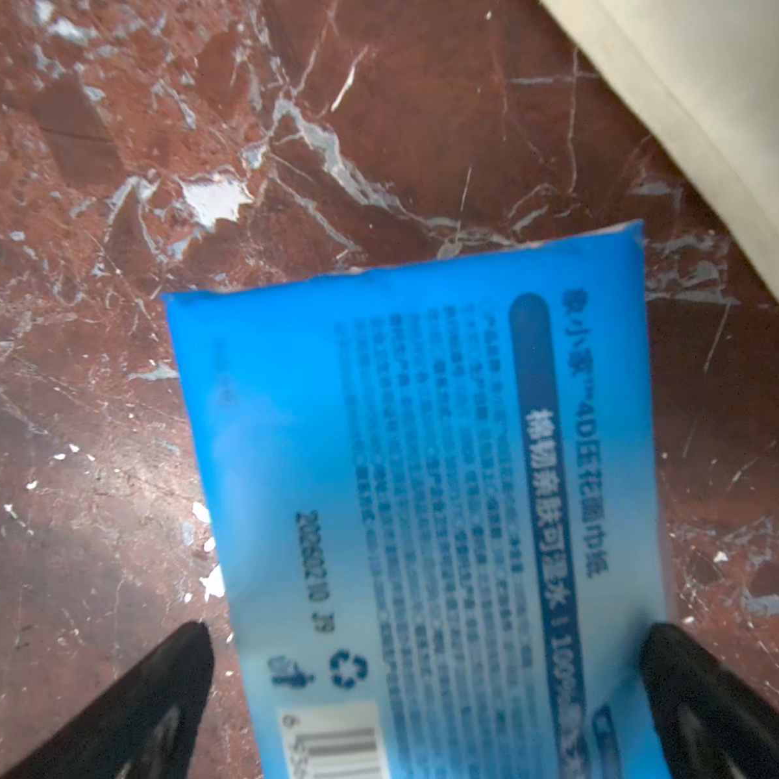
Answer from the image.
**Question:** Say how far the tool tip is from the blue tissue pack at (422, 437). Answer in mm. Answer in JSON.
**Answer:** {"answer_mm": 46}

